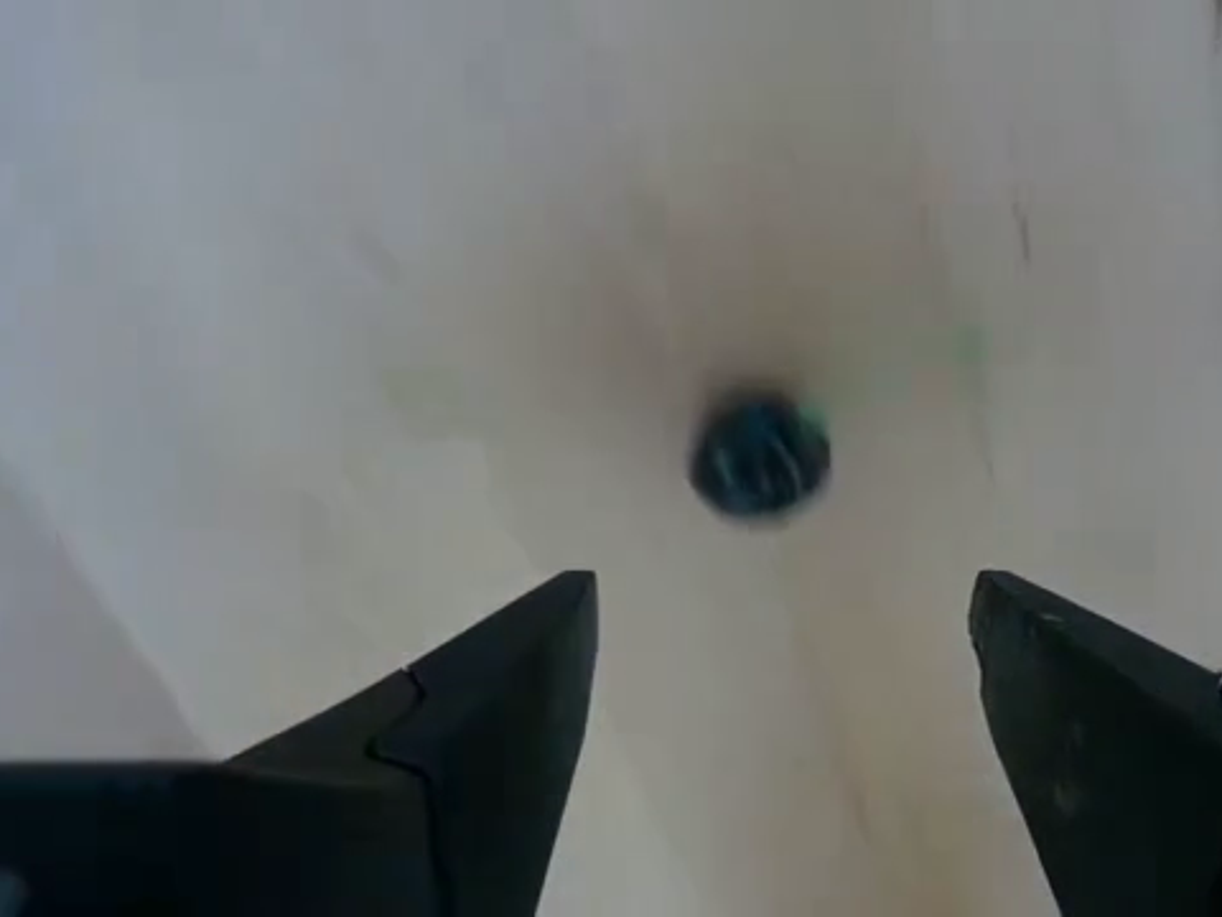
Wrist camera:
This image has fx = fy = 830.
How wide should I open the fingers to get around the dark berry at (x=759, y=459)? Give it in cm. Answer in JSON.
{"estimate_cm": 2.8}
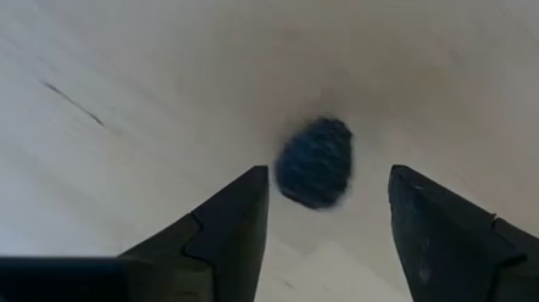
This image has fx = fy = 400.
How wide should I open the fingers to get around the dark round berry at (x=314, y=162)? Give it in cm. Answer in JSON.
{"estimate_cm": 2.5}
